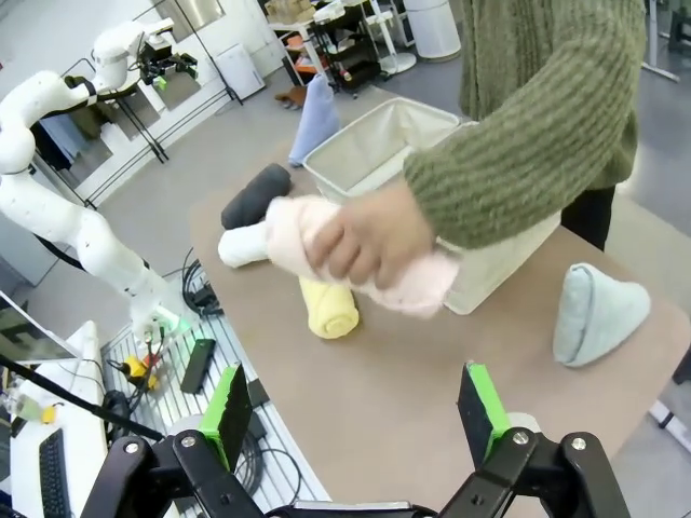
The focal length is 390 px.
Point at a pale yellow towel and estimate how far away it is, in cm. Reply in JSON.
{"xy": [335, 317], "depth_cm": 62.7}
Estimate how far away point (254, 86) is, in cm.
384.0
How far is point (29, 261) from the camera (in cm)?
331.4
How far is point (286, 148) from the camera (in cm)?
114.5
